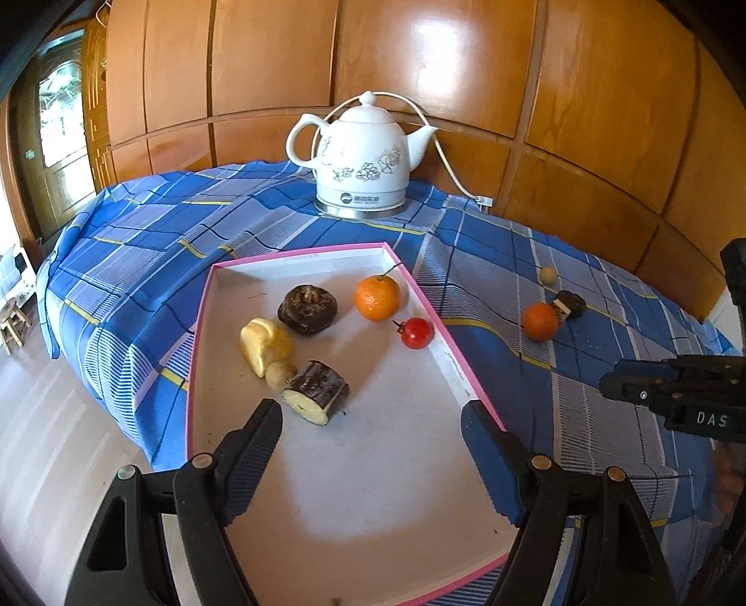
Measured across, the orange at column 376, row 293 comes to 3.9 cm.
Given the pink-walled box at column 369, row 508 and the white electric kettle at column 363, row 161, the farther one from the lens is the white electric kettle.
